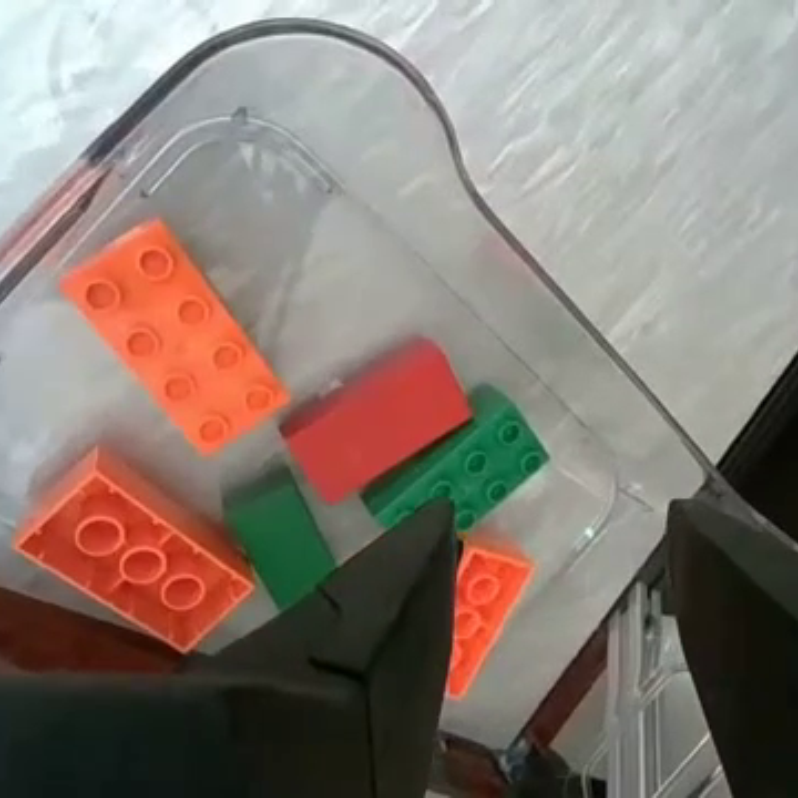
Q1. If the green block near (269, 517) were pushed toward the left edge of the photo, would it get horizontally farther from the long red block near (402, 406)?
A1. yes

Q2. Splitting the image down the middle and listing items per half, on which half's list, left or right, does the long orange block near (145, 298) appear?
A2. left

Q3. With the camera looking straight north, which compass direction, west or east, leads from the green block near (269, 517) toward the long orange block near (145, 298)?
A3. west

